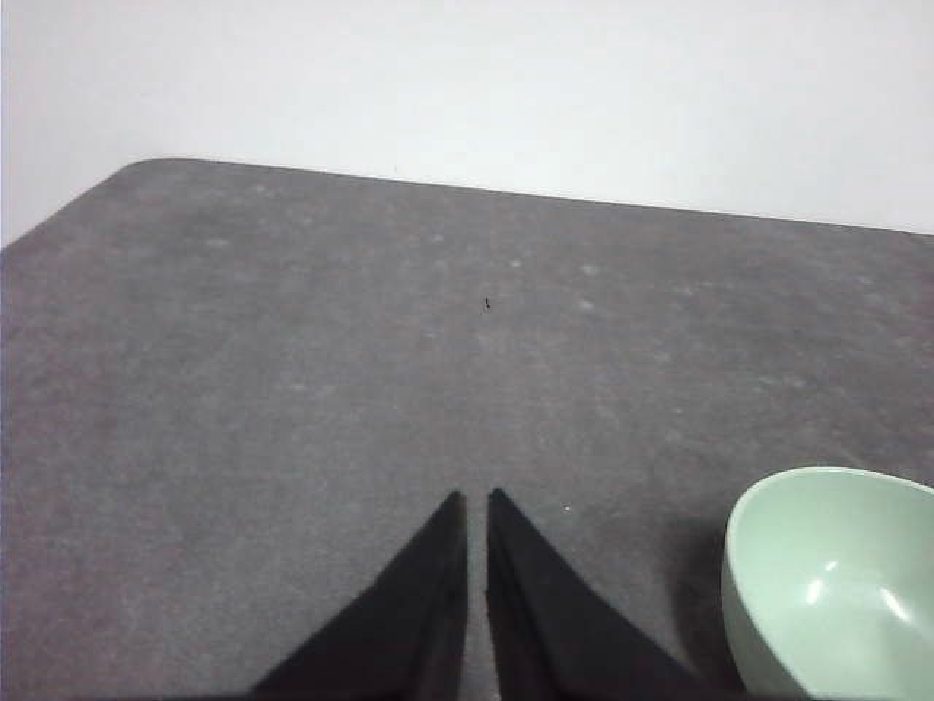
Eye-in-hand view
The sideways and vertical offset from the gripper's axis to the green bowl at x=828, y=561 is 5.6 inches to the right and 4.2 inches down.
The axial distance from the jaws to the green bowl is 4.8 inches.
